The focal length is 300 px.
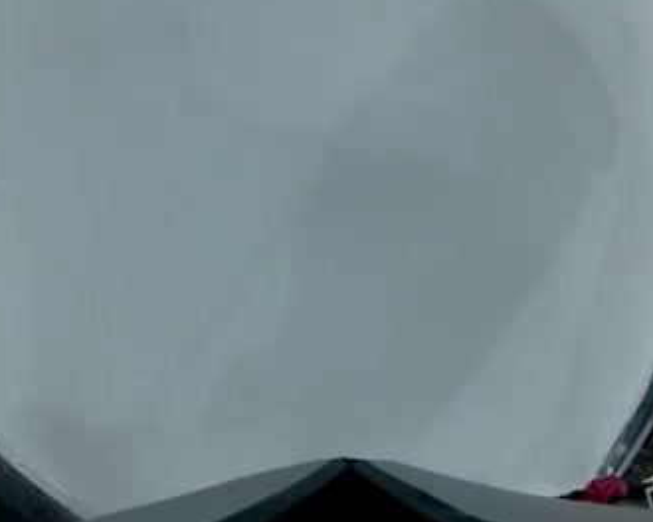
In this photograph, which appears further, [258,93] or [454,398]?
[454,398]

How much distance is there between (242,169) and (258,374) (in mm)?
121

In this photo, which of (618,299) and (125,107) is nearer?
(125,107)

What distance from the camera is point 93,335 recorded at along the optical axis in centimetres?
15.3

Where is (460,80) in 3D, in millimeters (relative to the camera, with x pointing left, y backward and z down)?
(-84, -172, -121)

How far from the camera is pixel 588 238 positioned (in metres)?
0.22

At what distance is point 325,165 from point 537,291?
0.645 feet

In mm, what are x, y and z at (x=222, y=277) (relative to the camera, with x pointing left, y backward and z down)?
(58, -164, 9)

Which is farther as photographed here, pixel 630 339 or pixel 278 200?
pixel 630 339

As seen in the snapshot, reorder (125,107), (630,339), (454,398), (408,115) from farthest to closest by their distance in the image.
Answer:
(630,339) > (454,398) > (408,115) > (125,107)

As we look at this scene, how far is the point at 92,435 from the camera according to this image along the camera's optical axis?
0.522 ft

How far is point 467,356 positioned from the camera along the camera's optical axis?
208 mm

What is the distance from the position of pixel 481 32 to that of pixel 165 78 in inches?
7.93

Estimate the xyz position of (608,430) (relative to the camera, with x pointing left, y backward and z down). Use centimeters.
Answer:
(-43.5, -29.9, 25.2)

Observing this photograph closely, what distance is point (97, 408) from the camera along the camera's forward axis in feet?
0.52

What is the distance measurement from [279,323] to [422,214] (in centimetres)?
11.0

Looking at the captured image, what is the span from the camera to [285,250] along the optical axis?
16.9cm

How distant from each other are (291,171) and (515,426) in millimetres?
308

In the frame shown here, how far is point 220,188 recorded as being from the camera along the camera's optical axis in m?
0.16

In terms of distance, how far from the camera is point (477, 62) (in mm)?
172

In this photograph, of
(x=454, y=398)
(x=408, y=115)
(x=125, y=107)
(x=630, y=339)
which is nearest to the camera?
(x=125, y=107)

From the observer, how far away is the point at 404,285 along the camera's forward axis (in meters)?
0.19

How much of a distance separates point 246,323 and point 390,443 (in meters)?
0.15
